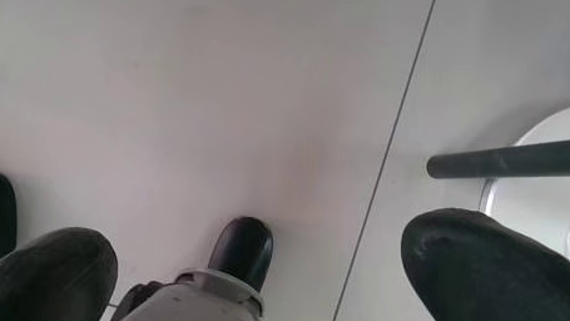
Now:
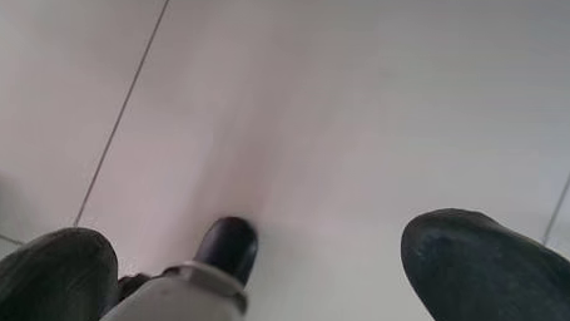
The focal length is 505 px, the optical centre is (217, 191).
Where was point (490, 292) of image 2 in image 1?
on the gripper
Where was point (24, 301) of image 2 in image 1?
on the gripper
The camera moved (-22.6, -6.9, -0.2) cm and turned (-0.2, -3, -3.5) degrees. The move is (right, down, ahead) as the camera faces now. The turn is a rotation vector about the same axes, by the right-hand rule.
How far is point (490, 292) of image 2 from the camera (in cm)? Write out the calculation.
Match in image 1: it moves with the camera, so can't triangulate
Depth by eye ≈ 7.5 cm
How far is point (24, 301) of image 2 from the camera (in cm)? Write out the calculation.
Match in image 1: it moves with the camera, so can't triangulate
Depth by eye ≈ 7.0 cm
